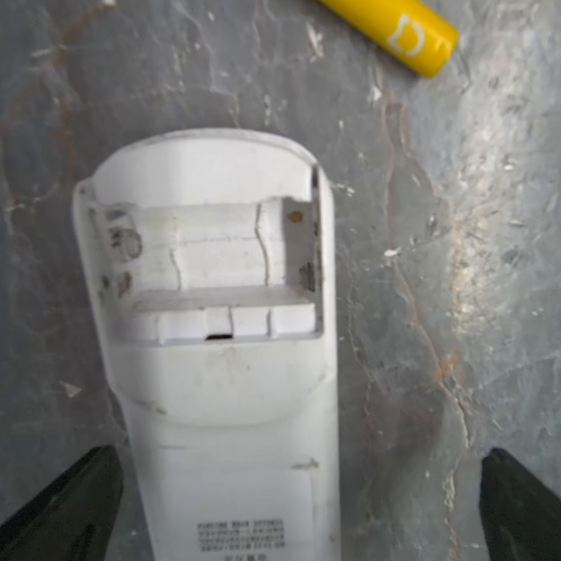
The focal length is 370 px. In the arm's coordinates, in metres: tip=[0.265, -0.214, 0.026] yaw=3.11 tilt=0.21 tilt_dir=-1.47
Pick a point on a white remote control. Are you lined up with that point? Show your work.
White remote control: at (225, 377)
Spot straight below the gripper: (294, 468)
Offset right in the picture ≈ -0.016 m
Offset up in the picture ≈ 0.027 m
Picture right, in the arm's axes = (cos(yaw), sin(yaw)) = (cos(3.11), sin(3.11)) = (-1.000, 0.032)
Picture up, in the arm's axes = (-sin(yaw), cos(yaw)) = (-0.032, -1.000)
Move = offset right · picture right + offset up · picture up = -0.016 · (-1.000, 0.032) + 0.027 · (-0.032, -1.000) = (0.015, -0.028) m
New position = tip + move = (0.265, -0.214) + (0.015, -0.028) = (0.280, -0.242) m
Distance to move = √(0.015² + (-0.028)²) = 0.032 m
Lined up (within 0.02 m)? 0.032 ≥ 0.02, so no
